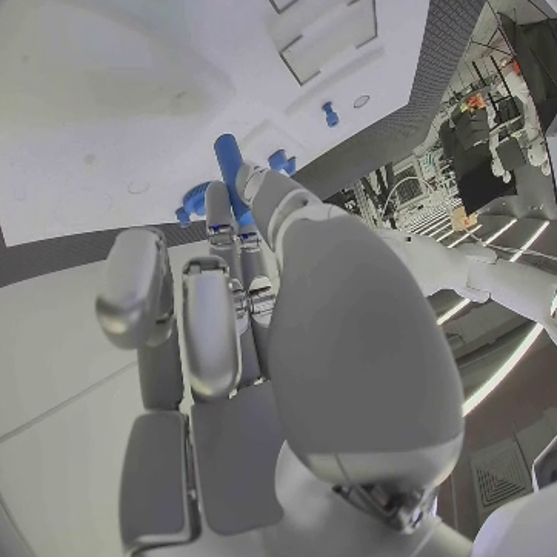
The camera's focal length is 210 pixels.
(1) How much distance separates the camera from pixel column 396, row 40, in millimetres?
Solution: 114 mm
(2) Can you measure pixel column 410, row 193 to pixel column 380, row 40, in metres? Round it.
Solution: 2.62 m
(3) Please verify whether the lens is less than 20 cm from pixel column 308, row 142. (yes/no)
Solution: no
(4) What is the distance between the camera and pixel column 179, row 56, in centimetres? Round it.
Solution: 8 cm
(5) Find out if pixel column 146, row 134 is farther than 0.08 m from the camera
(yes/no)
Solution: yes
